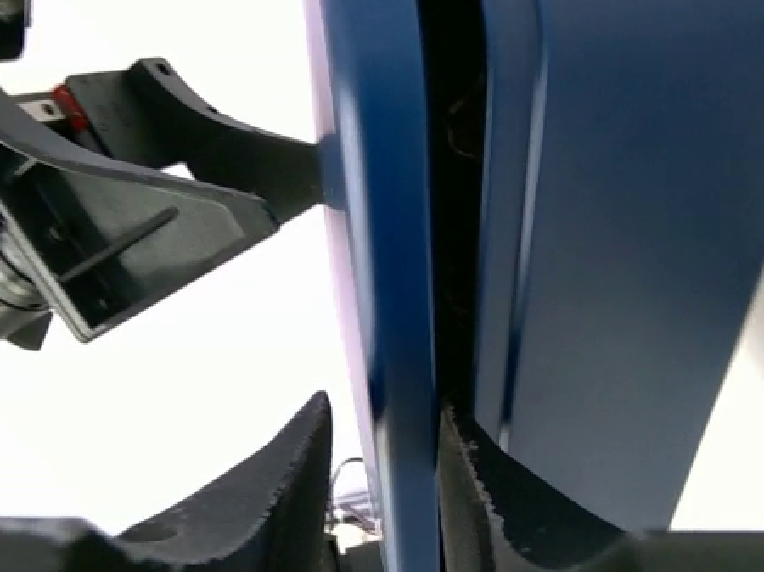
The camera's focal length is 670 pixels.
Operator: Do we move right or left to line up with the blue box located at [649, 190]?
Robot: right
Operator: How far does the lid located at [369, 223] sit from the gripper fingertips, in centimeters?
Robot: 5.4 centimeters
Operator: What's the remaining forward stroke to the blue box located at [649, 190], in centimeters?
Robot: 1.2 centimeters
